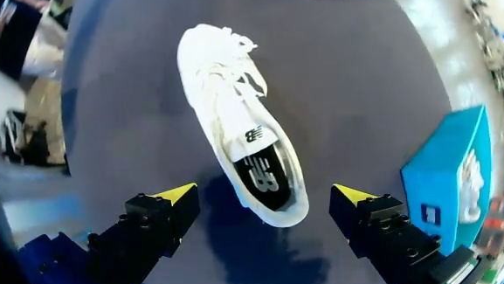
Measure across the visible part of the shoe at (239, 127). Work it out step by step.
Actual size ~ 6.8 cm
Edges: (208, 139), (271, 116)
Size in the image = sqrt((271 - 208)**2 + (139 - 116)**2) = 67 px
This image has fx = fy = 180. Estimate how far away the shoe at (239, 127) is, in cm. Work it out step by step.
Depth = focal length * actual size / size in the image = 180 * 6.8 / 67 = 18.3 cm
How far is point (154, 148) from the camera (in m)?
0.250
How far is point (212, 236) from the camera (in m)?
0.240
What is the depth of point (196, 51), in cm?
21.5
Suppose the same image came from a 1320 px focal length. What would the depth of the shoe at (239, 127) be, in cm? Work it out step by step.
Depth = focal length * actual size / size in the image = 1320 * 6.8 / 67 = 134.0 cm
